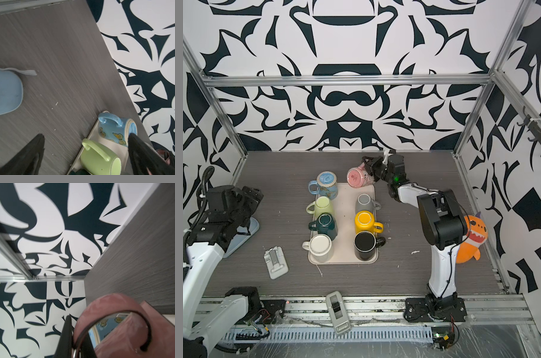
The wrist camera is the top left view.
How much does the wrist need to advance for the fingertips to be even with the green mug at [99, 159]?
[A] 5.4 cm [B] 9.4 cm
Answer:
B
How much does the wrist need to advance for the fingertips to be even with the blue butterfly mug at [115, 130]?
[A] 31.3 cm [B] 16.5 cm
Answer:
B
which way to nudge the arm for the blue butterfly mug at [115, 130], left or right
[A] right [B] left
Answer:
A
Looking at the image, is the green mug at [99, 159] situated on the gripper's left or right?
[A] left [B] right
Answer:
B
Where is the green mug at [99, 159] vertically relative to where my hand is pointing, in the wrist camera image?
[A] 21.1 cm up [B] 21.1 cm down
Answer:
B
